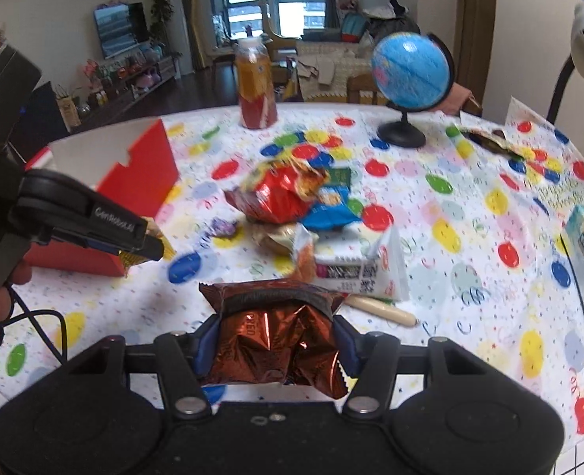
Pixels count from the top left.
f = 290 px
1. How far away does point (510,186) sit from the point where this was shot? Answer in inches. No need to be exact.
15 inches
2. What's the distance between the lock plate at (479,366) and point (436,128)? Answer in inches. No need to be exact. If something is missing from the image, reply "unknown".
unknown
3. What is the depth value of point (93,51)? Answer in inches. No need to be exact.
90 inches
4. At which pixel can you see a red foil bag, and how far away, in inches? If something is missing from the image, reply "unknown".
(274,338), 5 inches
